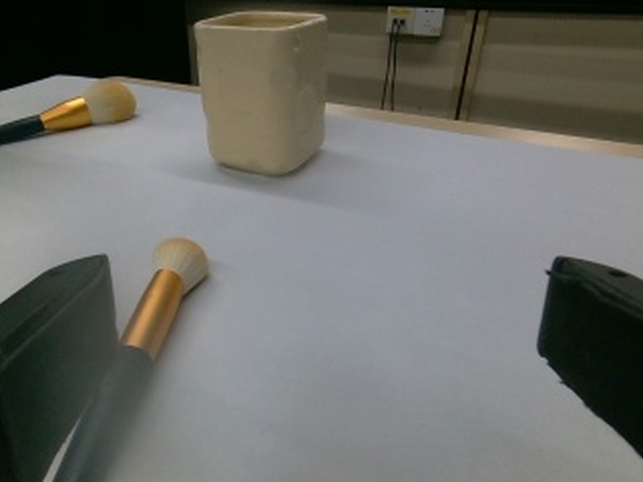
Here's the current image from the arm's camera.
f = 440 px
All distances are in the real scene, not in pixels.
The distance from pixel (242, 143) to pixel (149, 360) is 0.20 metres.
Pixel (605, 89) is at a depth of 1.32 metres.
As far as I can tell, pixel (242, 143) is 0.33 metres from the camera.
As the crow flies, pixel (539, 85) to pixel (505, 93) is 0.09 metres.
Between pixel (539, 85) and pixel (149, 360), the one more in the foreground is pixel (149, 360).
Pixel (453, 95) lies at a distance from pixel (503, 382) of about 1.44 metres.
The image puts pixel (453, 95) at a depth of 1.48 metres.
